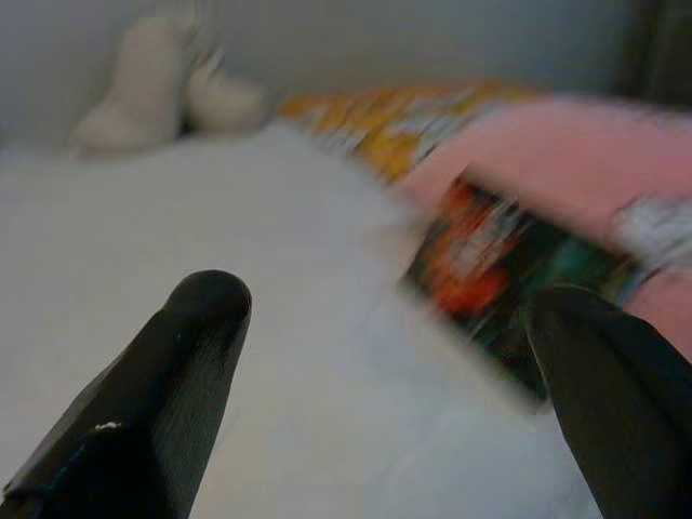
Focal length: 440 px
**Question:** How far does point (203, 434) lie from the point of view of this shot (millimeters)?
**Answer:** 78 millimeters

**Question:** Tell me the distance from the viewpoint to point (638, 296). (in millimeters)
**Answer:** 311 millimeters

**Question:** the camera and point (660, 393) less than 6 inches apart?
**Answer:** Yes

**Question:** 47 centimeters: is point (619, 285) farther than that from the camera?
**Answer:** No

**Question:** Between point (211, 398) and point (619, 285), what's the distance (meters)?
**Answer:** 0.318 meters

